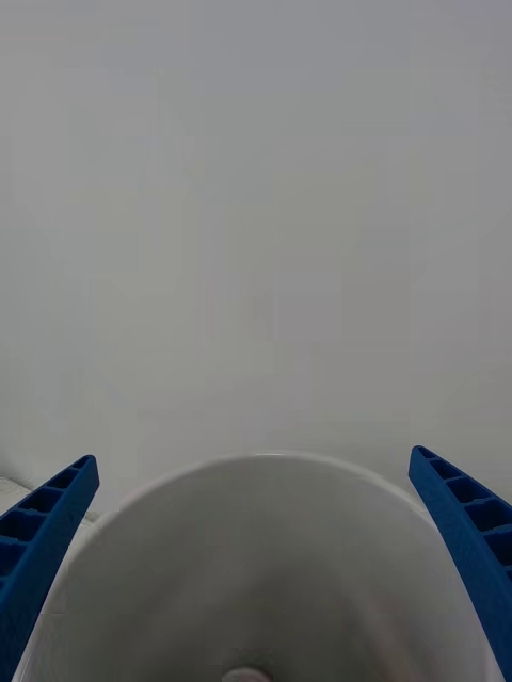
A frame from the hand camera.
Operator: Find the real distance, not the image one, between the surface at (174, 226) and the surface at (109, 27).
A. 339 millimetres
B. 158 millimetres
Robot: B
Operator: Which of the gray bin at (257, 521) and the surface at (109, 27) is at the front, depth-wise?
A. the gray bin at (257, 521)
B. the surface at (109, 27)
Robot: A
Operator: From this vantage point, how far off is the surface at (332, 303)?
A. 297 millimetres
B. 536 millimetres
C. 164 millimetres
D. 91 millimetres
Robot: A
